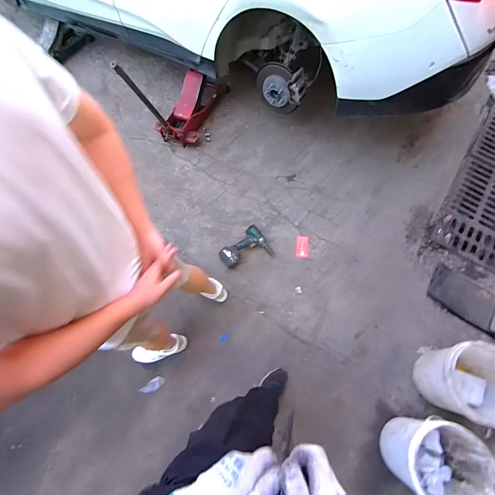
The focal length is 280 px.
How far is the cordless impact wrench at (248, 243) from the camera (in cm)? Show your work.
Opposite edges: (223, 264), (266, 238)
Real size across the view ≈ 30.6 cm
Apparent size = √((266 - 223)² + (264 - 238)²) = 50 px
Distance from the camera = focal length · real size / apparent size = 280 · 30.6 / 50 = 171.4 cm
